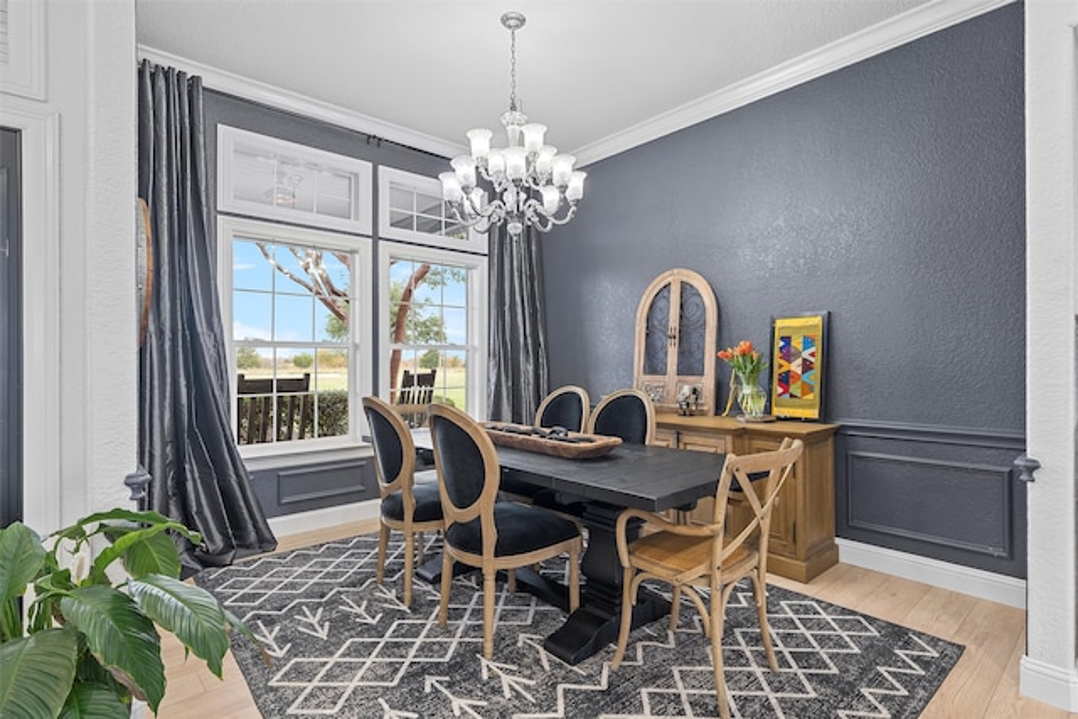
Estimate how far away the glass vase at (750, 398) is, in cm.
360.4
